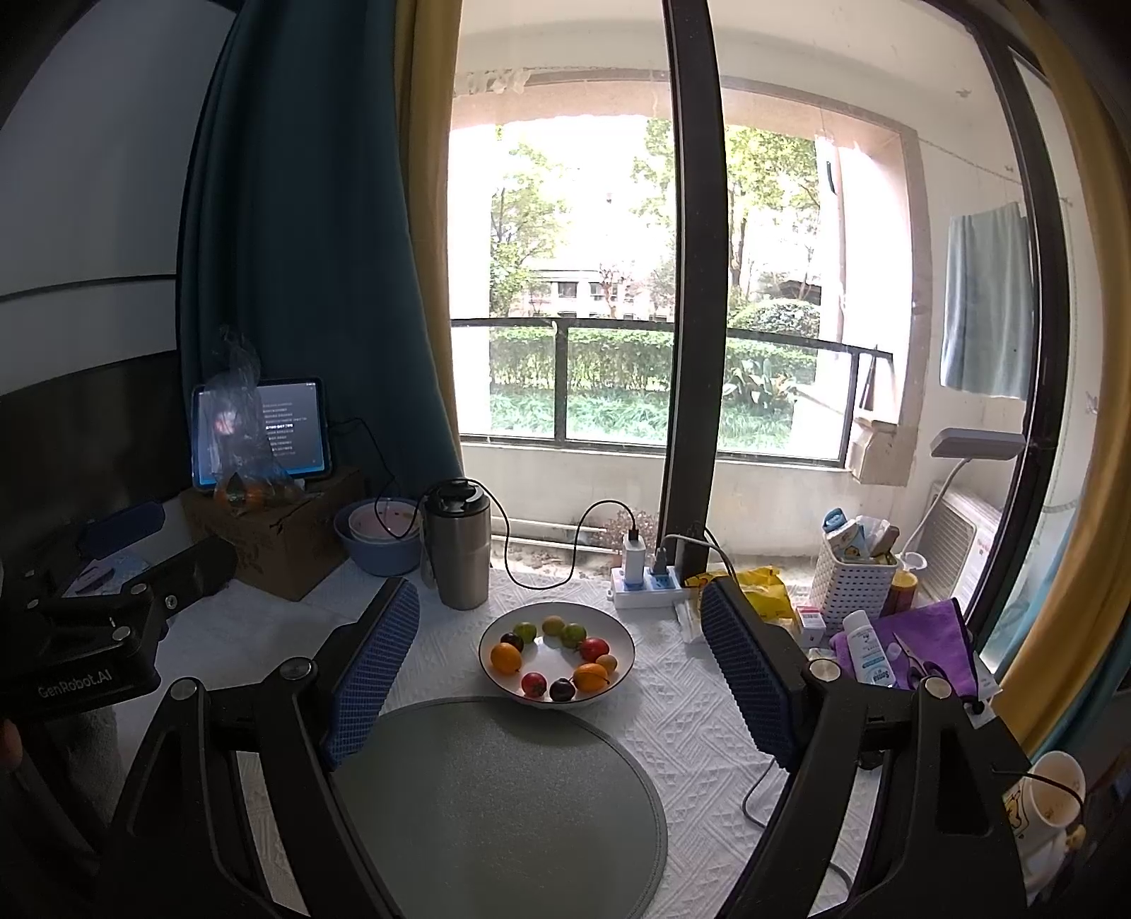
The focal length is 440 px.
**Question:** I need the actual distance from the steel tumbler near (x=460, y=545) to the round grey mat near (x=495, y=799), not the on-screen one. In mm, please.
**Answer:** 313mm

**Question:** I need the actual distance from the white bowl near (x=617, y=637) to the power strip near (x=647, y=587), not the on-screen one. In mm, please.
**Answer:** 112mm

**Question:** Where along the depth axis is the round grey mat, counting from the camera? In mm, please.
**Answer:** 290mm

**Question:** Verify: width of the steel tumbler > 50mm?
**Answer:** yes

**Question:** Find the depth of the power strip. In mm, please.
**Answer:** 582mm

